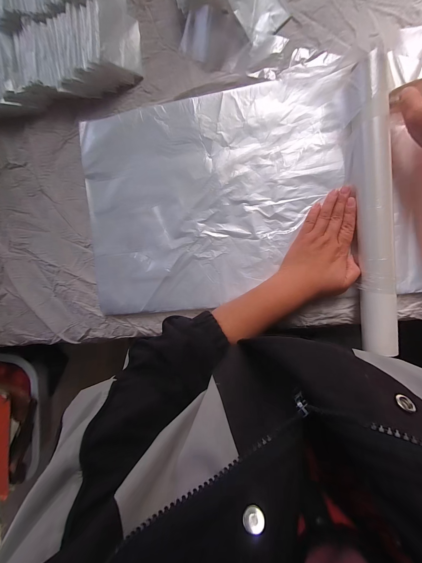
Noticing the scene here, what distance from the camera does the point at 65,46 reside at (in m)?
0.342

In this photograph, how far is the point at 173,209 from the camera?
35.9cm

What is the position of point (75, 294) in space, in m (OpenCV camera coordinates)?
(-0.228, 0.022, 0.401)

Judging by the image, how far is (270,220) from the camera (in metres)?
0.346

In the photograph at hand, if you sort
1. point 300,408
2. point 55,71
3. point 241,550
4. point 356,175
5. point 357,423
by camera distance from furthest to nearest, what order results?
point 55,71 > point 356,175 > point 300,408 > point 357,423 > point 241,550

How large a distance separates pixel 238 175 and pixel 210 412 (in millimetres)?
305

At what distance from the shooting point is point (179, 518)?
0.126 m

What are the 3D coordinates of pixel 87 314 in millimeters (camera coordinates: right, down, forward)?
(-209, 55, 403)

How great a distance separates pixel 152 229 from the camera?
36.3cm

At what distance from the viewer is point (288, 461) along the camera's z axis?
13.7 cm

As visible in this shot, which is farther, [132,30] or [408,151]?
[132,30]

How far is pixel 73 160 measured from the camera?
39.0 centimetres

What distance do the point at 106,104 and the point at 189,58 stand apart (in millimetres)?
146

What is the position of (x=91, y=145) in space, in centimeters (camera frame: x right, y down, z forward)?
(-19.0, -21.6, 38.0)

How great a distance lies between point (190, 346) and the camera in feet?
0.804

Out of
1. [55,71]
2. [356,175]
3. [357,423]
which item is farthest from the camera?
[55,71]

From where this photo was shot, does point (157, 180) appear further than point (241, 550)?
Yes

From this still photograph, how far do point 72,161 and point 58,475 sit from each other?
1.373ft

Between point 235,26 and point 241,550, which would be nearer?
point 241,550

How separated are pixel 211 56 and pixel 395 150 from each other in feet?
0.952

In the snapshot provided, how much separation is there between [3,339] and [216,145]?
1.680 feet

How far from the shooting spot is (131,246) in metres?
0.371

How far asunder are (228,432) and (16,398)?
1.687 ft
